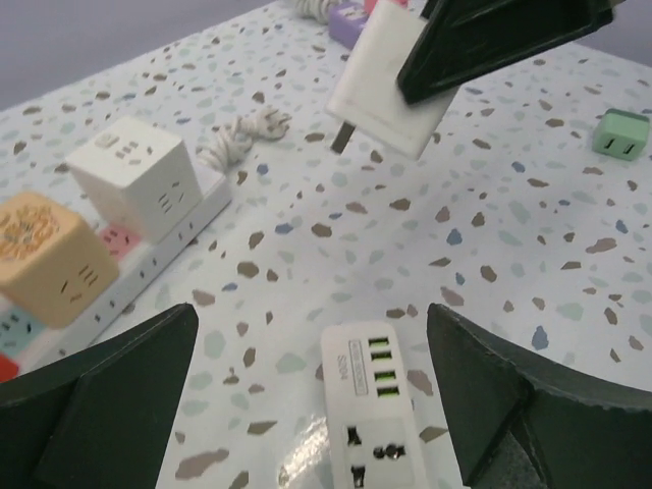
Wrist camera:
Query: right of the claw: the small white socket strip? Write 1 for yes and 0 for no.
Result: 1
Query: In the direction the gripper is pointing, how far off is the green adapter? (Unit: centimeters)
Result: Approx. 26.0 centimeters.
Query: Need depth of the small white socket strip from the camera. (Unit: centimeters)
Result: Approx. 22.6 centimeters.
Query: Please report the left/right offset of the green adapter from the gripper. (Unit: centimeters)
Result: Right by 29.3 centimeters.
